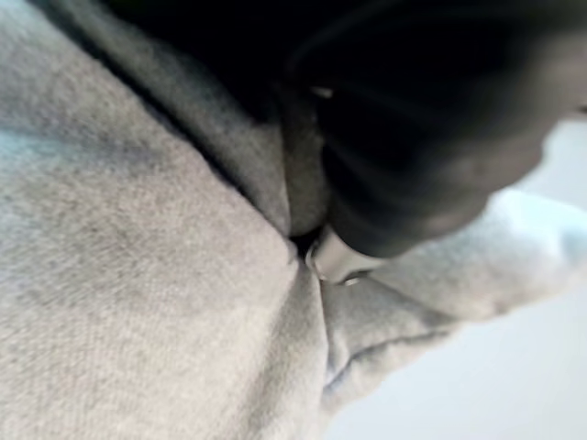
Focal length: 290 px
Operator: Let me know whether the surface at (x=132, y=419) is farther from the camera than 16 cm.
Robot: no
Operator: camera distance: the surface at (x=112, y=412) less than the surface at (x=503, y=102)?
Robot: no
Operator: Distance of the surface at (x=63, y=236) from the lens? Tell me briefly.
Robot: Looks like 7.0 cm.
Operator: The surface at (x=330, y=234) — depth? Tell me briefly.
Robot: Roughly 8.5 cm from the viewpoint.
